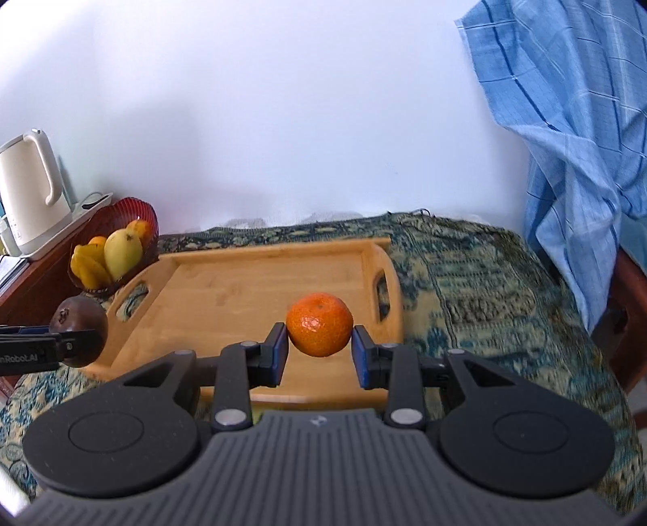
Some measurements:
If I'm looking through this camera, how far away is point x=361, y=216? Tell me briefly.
The camera is 623mm from point x=361, y=216.
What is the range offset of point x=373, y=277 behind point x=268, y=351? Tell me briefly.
254mm.
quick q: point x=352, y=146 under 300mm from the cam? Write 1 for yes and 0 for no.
0
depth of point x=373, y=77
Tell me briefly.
482mm, roughly.
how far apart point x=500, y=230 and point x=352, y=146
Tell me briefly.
The distance is about 320mm.
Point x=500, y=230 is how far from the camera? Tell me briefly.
455mm.
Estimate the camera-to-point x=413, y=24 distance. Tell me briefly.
It's 409mm away.
